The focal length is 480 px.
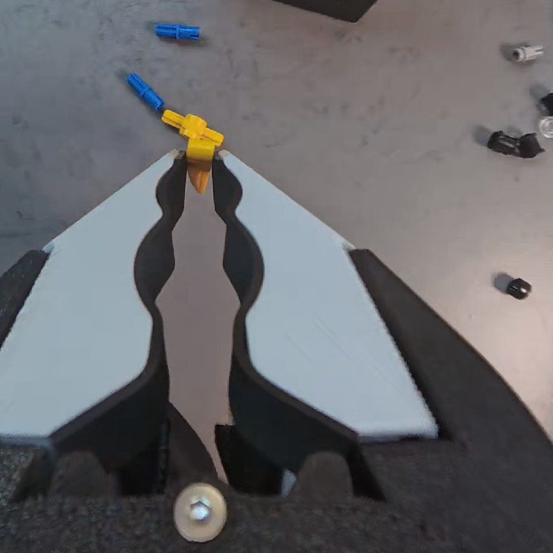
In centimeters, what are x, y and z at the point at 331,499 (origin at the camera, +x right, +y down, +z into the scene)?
(0.5, 2.3, 5.9)

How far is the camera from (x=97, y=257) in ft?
0.292

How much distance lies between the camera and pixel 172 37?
0.159m

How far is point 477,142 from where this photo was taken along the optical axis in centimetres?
19.2

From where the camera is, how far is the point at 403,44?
0.589 ft

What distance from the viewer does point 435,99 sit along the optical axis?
18.6 centimetres

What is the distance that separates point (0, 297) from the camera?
0.079 meters

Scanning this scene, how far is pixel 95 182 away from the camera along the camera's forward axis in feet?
0.544

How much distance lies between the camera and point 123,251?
91 mm

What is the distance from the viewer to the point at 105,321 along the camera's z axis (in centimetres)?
7.8
